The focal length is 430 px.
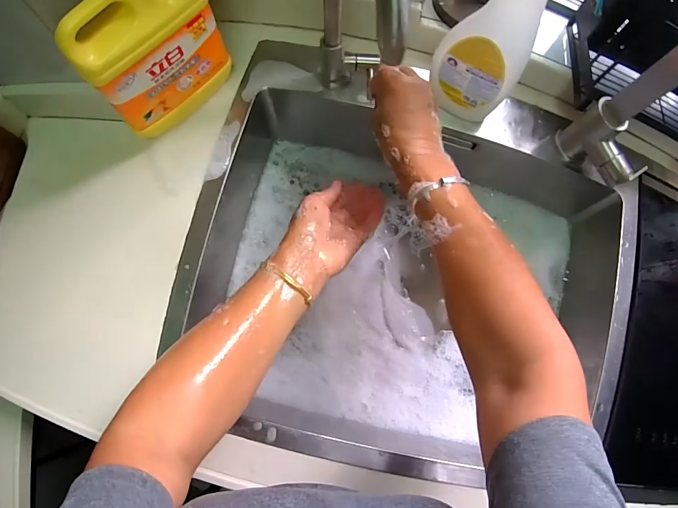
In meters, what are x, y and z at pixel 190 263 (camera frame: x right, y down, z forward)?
(-0.168, 0.008, 0.464)

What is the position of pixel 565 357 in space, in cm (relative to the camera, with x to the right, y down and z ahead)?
(16.1, 6.8, 26.4)

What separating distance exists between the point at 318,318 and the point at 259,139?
0.948 feet

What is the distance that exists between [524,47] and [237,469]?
1.776 ft

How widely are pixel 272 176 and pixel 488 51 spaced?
38.0 cm

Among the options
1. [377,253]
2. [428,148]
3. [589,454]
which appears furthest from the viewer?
[377,253]

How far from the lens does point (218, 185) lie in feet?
1.58

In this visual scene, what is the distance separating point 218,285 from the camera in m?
0.60

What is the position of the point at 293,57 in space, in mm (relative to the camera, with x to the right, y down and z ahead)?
(-58, -262, 519)

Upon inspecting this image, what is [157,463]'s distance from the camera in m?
0.25

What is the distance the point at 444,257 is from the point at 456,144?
10.12 inches

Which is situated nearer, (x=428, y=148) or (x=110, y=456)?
(x=110, y=456)

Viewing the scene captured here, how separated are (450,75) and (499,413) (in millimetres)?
355

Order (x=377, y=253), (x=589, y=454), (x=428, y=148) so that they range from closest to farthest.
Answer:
(x=589, y=454) < (x=428, y=148) < (x=377, y=253)

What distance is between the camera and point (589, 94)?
1.385 feet

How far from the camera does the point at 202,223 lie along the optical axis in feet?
1.55

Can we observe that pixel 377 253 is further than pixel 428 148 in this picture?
Yes

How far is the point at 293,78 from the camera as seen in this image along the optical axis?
0.51 meters

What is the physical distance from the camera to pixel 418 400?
1.884ft

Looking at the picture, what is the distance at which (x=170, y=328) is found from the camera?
449mm

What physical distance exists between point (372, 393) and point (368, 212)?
265 millimetres

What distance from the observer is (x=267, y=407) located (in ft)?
1.68

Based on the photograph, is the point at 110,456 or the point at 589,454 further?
the point at 110,456
